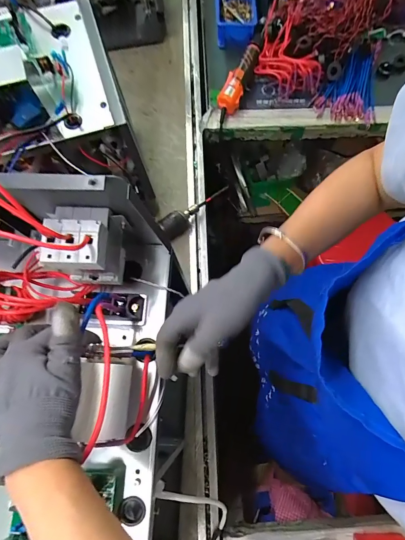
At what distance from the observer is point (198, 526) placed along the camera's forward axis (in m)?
0.489

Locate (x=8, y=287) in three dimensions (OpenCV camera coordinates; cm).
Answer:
(-21.0, 2.6, 35.6)

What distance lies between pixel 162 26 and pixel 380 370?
1.035 metres

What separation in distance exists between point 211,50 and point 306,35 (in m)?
0.232

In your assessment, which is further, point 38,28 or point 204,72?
point 204,72

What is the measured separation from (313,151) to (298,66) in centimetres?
37.6

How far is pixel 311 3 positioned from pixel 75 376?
0.939m

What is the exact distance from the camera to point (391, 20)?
33.24 inches

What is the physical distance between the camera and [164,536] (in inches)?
17.44

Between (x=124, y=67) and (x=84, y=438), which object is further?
(x=124, y=67)

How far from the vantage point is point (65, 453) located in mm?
222

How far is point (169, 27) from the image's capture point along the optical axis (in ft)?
3.168

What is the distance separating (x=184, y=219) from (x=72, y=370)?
0.462 metres

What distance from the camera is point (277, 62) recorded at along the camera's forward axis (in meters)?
0.774

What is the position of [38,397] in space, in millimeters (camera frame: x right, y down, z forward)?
(-129, 105, 242)

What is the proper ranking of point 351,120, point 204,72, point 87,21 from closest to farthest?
point 87,21, point 351,120, point 204,72

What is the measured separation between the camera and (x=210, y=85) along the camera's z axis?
2.722 ft

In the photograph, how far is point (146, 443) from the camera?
0.319 metres

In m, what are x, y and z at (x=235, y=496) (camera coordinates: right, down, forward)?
(0.096, 0.664, 0.770)

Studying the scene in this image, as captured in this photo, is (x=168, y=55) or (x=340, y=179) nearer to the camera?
(x=340, y=179)

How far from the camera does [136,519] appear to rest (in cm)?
29.5

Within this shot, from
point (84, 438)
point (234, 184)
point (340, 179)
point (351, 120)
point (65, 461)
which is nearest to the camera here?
point (65, 461)

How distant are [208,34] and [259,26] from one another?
12.9cm
